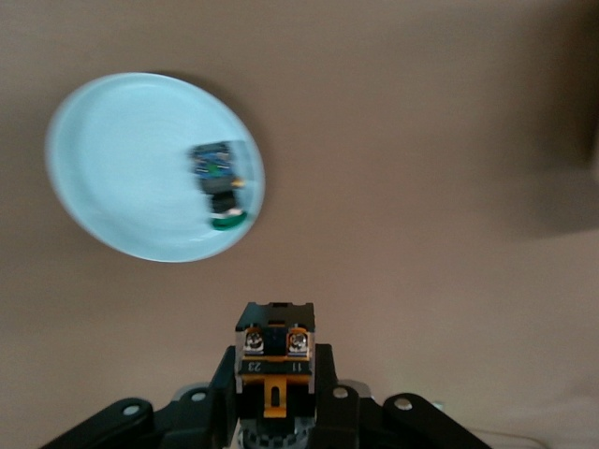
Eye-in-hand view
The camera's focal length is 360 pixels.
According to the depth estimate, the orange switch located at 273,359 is one hundred twenty-five millimetres from the camera.
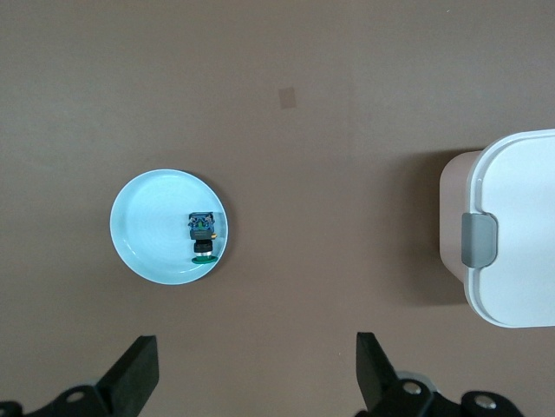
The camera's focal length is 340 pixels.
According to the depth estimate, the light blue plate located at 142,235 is five hundred thirty-seven millimetres from the camera.
